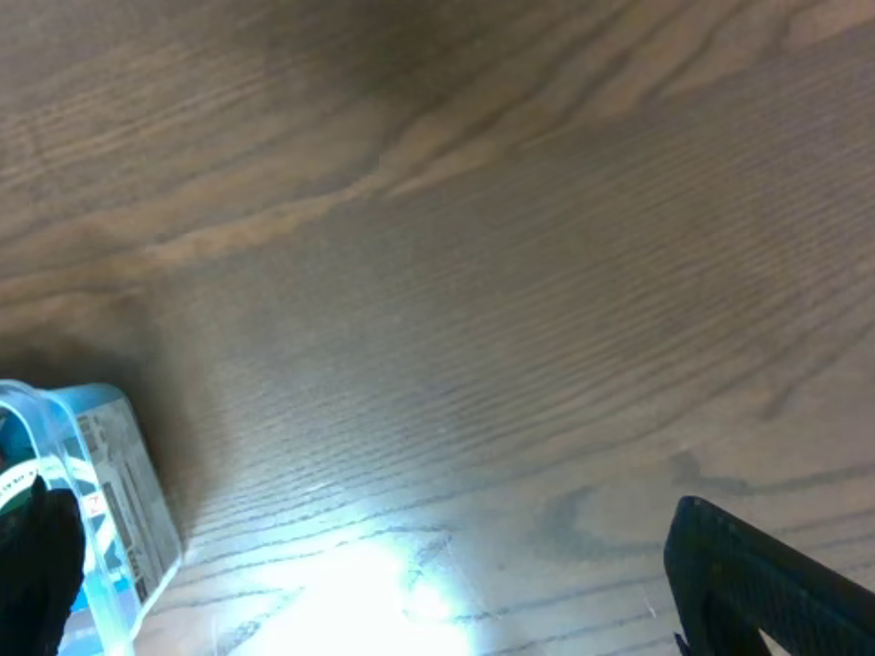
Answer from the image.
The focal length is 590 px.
### In order to align with the container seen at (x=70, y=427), should the arm translate left or right?
Left.

### How far forward must the end effector still travel before its fingertips draw even with the container?
About 5.5 in.

